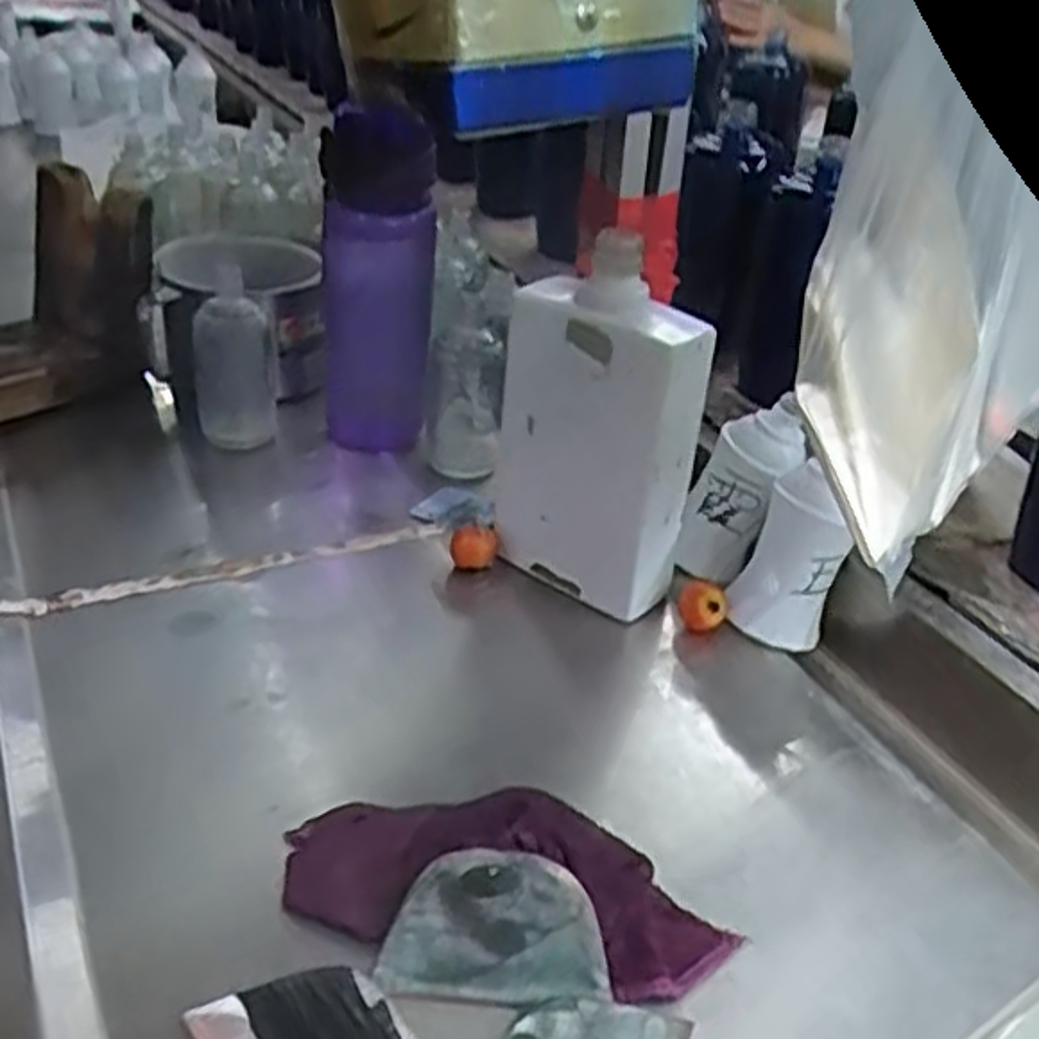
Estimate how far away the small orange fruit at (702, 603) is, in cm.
61.0
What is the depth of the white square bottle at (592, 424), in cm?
59.2
